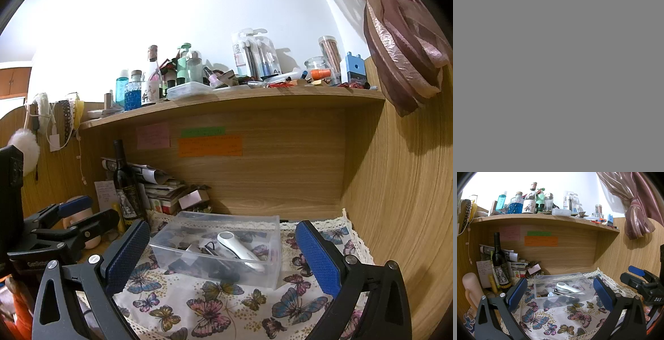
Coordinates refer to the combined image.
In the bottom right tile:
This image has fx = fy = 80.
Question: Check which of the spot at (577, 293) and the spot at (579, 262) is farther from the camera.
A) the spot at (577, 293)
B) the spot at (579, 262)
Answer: B

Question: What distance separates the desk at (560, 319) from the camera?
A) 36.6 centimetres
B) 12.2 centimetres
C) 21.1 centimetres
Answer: C

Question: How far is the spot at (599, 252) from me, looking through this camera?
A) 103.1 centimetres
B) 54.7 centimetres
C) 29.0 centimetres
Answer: B

